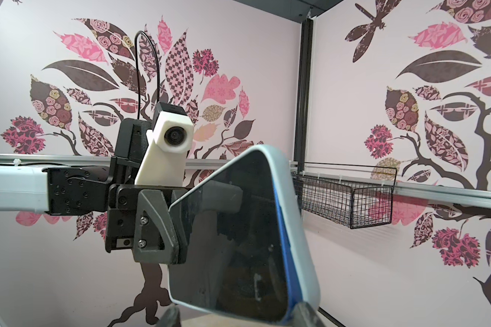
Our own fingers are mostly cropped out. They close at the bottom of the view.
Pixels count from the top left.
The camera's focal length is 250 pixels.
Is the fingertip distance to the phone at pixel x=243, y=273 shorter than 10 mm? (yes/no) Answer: no
